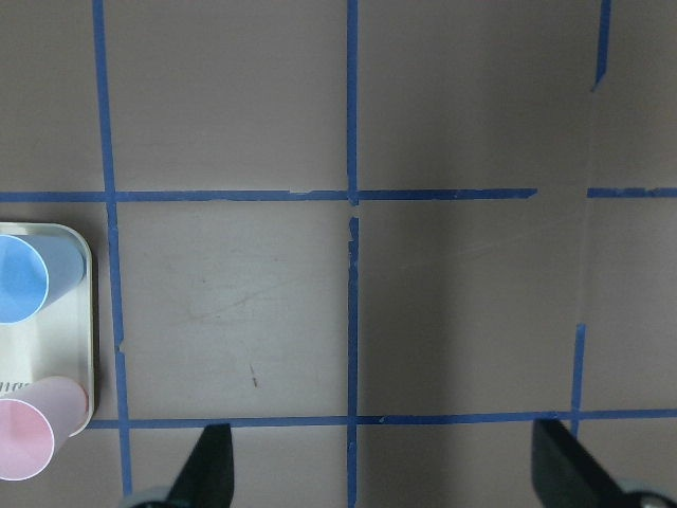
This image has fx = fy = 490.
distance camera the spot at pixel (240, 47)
47.1 centimetres.
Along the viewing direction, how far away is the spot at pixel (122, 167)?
48.4 centimetres.
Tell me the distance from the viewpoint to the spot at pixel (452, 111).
48.4 centimetres.
